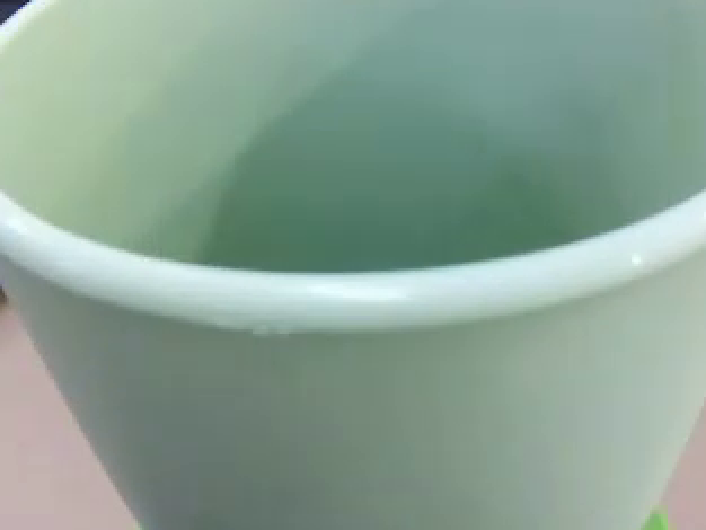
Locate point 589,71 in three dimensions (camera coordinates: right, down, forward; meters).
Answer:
(0.031, -0.025, 0.101)

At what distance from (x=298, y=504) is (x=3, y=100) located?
1.99 inches

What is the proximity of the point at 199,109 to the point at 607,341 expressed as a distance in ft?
0.229

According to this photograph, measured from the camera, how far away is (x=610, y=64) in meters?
0.099

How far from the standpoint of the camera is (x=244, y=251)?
0.125m

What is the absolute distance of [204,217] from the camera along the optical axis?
0.384 feet

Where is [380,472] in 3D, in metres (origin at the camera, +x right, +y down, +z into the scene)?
(0.002, 0.017, 0.064)

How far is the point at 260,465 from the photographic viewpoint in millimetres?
65

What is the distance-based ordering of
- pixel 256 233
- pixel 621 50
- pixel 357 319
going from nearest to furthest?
1. pixel 357 319
2. pixel 621 50
3. pixel 256 233

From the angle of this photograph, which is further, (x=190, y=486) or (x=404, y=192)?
(x=404, y=192)

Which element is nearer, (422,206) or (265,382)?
(265,382)

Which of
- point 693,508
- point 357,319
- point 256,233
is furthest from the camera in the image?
point 693,508

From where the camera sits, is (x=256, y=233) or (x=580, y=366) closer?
(x=580, y=366)

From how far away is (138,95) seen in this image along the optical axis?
101 mm

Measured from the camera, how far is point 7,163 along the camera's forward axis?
0.079 metres

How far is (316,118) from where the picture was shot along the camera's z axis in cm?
11.8

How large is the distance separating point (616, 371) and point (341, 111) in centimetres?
6.8

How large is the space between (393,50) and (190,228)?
3.9 centimetres

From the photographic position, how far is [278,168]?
0.395 ft

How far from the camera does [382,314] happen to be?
0.054 metres

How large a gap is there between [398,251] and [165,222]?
3.8 centimetres

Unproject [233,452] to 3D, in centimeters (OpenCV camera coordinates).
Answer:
(-1.0, 1.5, 6.5)

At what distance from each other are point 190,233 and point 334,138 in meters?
0.025
